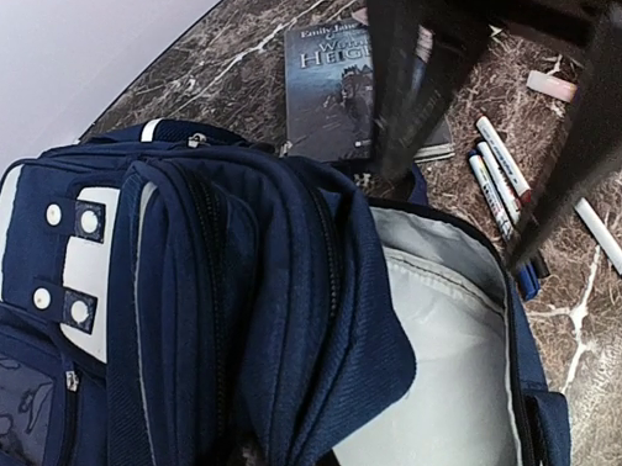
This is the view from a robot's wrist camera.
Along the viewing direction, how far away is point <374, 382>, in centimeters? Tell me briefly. From the viewpoint of this photo, point <374, 382> is 9.2 cm away.
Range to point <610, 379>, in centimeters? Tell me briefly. The range from the camera to point <610, 379> is 25.2 cm.
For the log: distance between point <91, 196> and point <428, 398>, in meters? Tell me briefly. Between point <91, 196> and point <428, 398>, the distance is 0.254 m.
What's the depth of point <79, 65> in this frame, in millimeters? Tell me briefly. Seen from the camera, point <79, 65> lies at a depth of 486 mm.
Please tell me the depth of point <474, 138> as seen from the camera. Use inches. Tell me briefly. The camera is separated from point <474, 138> by 14.7 in.
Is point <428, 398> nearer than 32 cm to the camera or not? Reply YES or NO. YES
